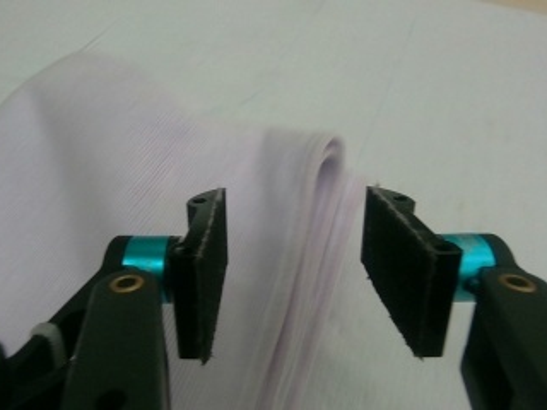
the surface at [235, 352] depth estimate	14 cm
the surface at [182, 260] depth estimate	7 cm
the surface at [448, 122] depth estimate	22 cm
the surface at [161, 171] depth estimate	19 cm
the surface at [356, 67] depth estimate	25 cm
